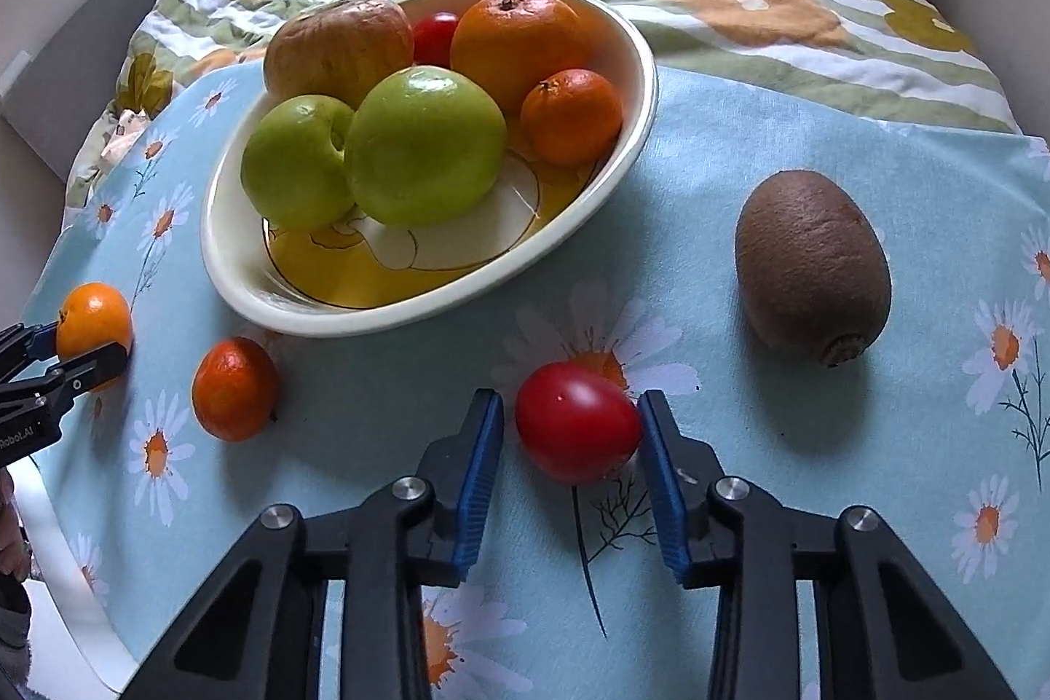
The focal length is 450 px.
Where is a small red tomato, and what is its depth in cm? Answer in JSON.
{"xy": [576, 432], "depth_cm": 10.6}
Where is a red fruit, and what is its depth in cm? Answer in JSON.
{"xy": [435, 35], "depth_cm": 18.6}
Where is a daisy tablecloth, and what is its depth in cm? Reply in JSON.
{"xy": [929, 450], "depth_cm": 10.7}
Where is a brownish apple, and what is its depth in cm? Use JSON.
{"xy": [339, 42], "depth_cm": 13.9}
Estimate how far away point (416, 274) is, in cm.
15.0
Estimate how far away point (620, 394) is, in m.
0.114
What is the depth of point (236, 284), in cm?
12.6
